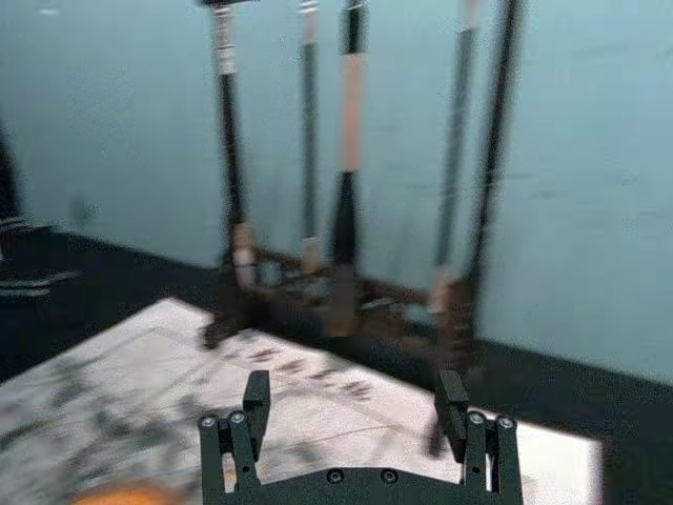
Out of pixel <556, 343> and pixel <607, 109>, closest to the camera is pixel <607, 109>.
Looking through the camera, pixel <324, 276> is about 37.4 centimeters away.
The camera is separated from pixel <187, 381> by 38.9 centimeters.
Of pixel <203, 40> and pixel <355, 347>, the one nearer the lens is pixel <355, 347>.
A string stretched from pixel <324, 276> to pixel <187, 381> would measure 16.4 centimeters.
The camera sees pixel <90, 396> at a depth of 37.0 centimeters.
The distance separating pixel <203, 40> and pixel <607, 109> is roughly 45.8 centimeters.
